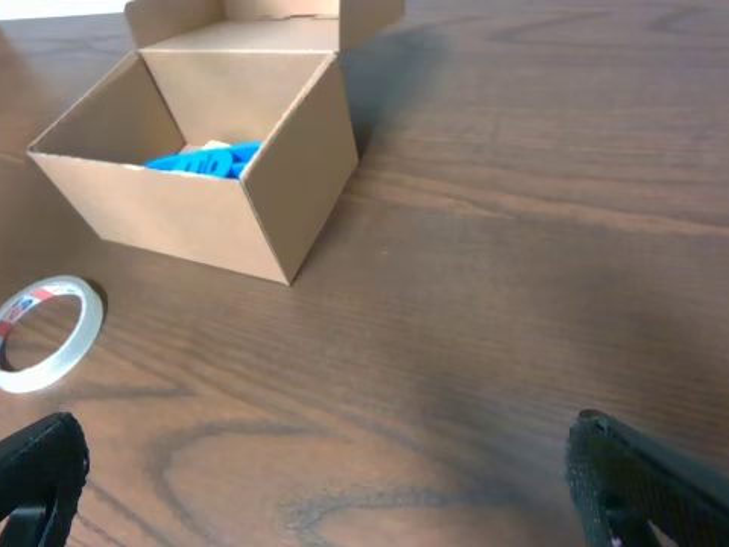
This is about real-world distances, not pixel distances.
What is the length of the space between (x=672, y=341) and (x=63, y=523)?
29.6 centimetres

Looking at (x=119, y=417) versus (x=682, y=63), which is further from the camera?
(x=682, y=63)

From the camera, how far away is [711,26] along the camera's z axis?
45.1 cm

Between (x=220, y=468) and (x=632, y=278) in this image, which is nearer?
(x=220, y=468)

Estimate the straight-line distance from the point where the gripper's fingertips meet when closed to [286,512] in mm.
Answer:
185

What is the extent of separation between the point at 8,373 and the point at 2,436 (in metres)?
0.045

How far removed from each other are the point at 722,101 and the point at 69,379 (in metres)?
0.518

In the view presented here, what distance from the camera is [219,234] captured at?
0.326 meters

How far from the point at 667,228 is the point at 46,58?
80.1 centimetres

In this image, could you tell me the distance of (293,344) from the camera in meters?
0.315

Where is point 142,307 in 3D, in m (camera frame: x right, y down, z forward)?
(-0.166, 0.026, 0.354)

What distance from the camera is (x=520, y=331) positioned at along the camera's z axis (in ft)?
0.976

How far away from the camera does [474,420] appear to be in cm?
27.0

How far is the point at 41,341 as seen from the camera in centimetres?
34.9

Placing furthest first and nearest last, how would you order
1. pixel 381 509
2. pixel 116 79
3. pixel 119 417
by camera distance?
pixel 116 79 → pixel 119 417 → pixel 381 509

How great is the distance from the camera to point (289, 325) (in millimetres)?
325

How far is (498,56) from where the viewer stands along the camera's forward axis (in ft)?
1.571

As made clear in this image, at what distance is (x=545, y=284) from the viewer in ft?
1.033

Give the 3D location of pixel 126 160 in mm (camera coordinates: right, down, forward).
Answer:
(-207, -99, 411)

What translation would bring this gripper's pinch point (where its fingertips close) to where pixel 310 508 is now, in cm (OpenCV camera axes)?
(-2.0, 8.7, 15.9)

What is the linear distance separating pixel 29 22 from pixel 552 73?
2.821 ft

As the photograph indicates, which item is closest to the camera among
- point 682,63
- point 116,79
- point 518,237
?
point 518,237

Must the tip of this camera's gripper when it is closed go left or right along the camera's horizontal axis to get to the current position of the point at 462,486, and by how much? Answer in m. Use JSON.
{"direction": "right", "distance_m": 0.057}

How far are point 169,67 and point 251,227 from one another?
0.658 feet

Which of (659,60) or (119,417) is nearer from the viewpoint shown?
(119,417)

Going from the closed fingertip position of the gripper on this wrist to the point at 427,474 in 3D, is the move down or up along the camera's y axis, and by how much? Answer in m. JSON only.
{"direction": "down", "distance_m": 0.069}

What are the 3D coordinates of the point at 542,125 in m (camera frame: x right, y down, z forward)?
(0.142, -0.119, 0.407)
